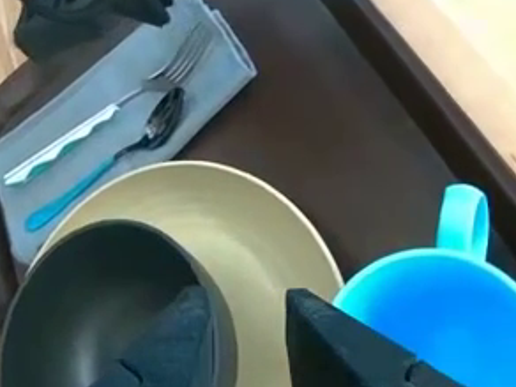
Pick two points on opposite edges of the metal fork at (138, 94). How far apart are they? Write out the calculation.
Physical span ≈ 20.0 cm
Edge pixels: (25, 183), (213, 36)
Span in the image = √((213 - 25)² + (183 - 36)²) = 239 px
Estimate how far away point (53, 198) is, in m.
0.47
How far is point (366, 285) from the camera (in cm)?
23.8
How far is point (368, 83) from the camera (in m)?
0.36
